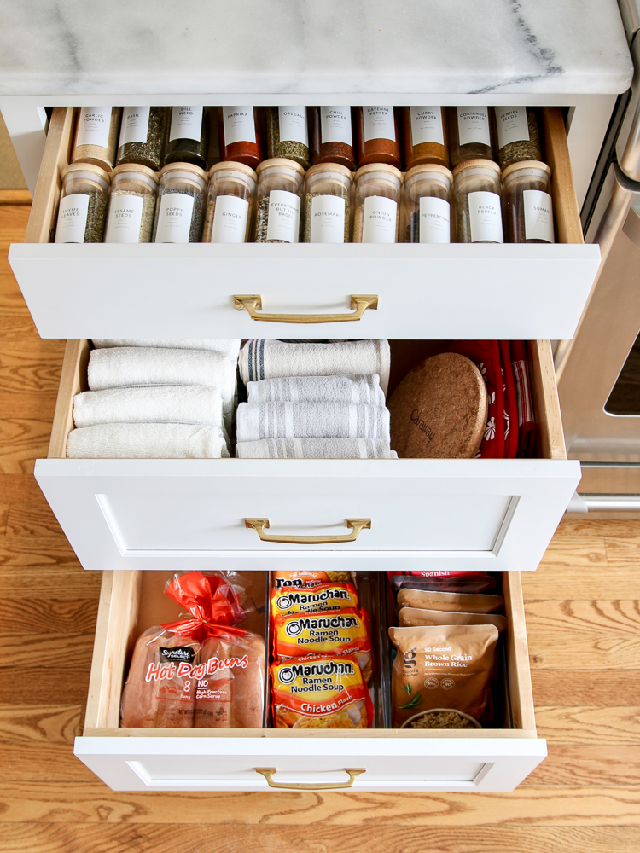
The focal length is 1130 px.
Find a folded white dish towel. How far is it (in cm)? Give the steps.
Location: (147, 442)
Opposite edges: (66, 442), (225, 442)
Apparent size = 225 − 66 = 159 px
True size ≈ 16.5 cm
Distance from the camera = focal length × true size ÷ apparent size = 1130 × 16.5 ÷ 159 = 117.3 cm
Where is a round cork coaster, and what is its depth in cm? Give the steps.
Location: (439, 409)
Opposite edges: (412, 458), (468, 358)
Apparent size = √((468 − 412)² + (458 − 358)²) = 115 px
True size ≈ 13.0 cm
Distance from the camera = focal length × true size ÷ apparent size = 1130 × 13.0 ÷ 115 = 127.7 cm
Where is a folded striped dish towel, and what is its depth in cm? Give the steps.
Location: (316, 449)
Opposite edges: (235, 449), (394, 450)
Apparent size = √((394 − 235)² + (450 − 449)²) = 159 px
True size ≈ 16.9 cm
Distance from the camera = focal length × true size ÷ apparent size = 1130 × 16.9 ÷ 159 = 120.1 cm
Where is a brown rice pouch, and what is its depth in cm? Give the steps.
Location: (443, 670)
Opposite edges: (392, 681), (493, 659)
Apparent size = √((493 − 392)² + (681 − 659)²) = 103 px
True size ≈ 12.2 cm
Distance from the camera = focal length × true size ÷ apparent size = 1130 × 12.2 ÷ 103 = 133.8 cm
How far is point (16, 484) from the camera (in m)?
1.687
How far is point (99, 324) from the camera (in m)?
1.149
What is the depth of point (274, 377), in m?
1.275
